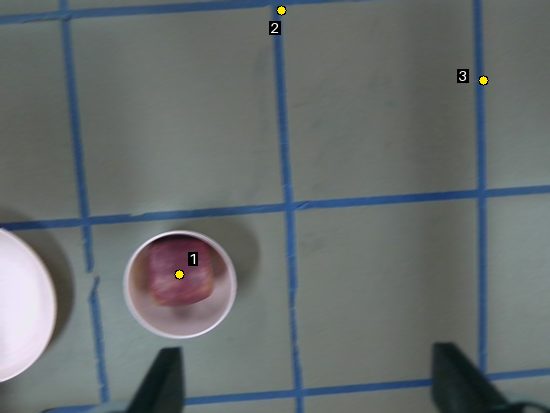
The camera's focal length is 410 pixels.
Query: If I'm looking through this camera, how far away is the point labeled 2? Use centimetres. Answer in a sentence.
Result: Its depth is about 46 cm.
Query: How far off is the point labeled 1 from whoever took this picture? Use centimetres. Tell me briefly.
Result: 43 cm or so.
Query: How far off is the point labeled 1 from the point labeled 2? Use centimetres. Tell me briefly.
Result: ~31 cm
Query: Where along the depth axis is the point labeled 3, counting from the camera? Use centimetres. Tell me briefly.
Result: Close to 48 cm.
